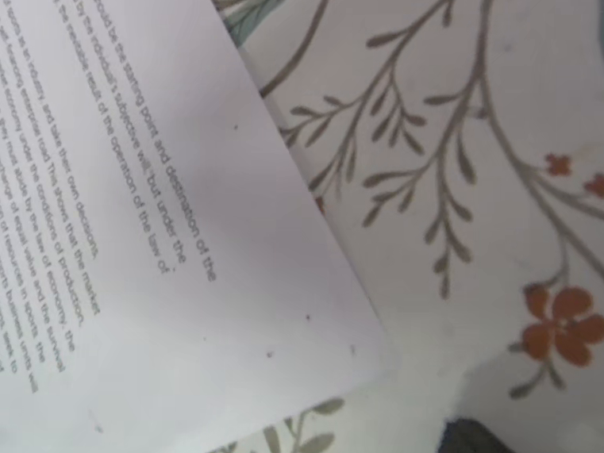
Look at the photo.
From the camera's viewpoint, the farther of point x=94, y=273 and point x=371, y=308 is point x=94, y=273.
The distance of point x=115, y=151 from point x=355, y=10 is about 2.8 in.
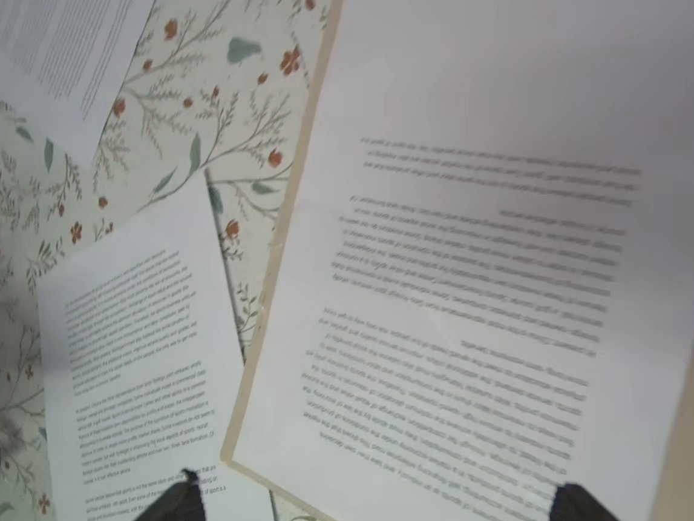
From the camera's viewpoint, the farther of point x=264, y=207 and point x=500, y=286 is point x=264, y=207.
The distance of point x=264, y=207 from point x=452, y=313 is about 5.5 in.
